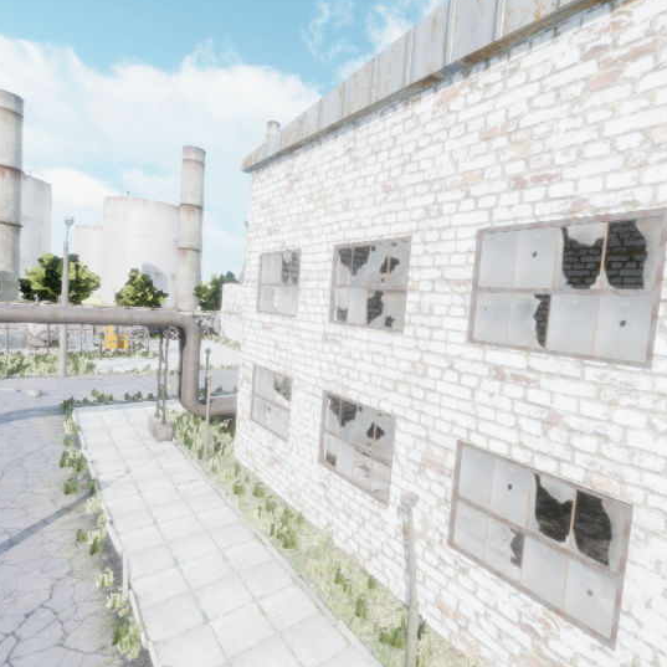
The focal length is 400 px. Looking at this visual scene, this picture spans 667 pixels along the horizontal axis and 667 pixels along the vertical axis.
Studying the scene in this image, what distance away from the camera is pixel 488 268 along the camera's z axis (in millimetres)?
17199

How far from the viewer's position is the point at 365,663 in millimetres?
7018

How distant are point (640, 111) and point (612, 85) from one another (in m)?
0.61

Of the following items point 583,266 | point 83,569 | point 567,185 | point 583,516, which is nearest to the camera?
point 567,185

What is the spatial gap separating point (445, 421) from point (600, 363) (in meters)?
3.03

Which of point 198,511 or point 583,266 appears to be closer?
point 198,511

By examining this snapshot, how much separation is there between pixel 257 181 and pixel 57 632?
43.5 feet

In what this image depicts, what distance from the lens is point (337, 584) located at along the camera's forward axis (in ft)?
29.7

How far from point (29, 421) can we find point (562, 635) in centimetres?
2116

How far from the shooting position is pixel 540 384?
625 centimetres

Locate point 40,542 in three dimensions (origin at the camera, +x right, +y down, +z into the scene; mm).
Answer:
(-7089, 5061, 10049)

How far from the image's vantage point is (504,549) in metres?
10.0

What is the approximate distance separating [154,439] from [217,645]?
11.4 m

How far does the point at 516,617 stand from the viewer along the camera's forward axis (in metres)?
6.54

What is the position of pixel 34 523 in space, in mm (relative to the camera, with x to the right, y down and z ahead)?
(-7779, 4952, 10800)

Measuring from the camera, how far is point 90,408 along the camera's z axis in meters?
21.1

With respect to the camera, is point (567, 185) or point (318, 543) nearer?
point (567, 185)

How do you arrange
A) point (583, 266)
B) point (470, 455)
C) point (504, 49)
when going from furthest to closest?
point (470, 455) > point (583, 266) > point (504, 49)

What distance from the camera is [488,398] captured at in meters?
6.99

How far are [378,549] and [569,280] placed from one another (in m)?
11.8

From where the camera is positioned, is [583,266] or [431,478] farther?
[583,266]

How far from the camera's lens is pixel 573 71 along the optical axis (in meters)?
5.89

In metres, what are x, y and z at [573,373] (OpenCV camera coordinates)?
(3.64, 0.60, 5.85)
